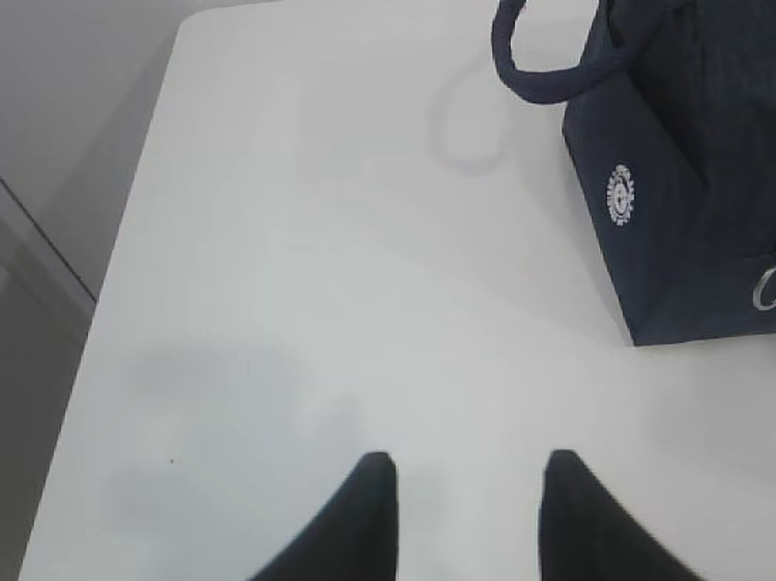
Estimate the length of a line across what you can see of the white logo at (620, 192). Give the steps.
Physical span ~ 3.5 cm
Opposite edges: (620, 165), (620, 226)
Span in pixels = 226 - 165 = 61 px
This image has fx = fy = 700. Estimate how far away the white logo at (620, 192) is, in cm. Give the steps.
Depth = focal length * physical span / span in pixels = 700 * 3.5 / 61 = 40.2 cm
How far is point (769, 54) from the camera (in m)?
0.29
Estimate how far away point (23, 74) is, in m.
0.62
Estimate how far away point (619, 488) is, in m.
0.37
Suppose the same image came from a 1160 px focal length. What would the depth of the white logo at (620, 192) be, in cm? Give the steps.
Depth = focal length * physical span / span in pixels = 1160 * 3.5 / 61 = 66.6 cm
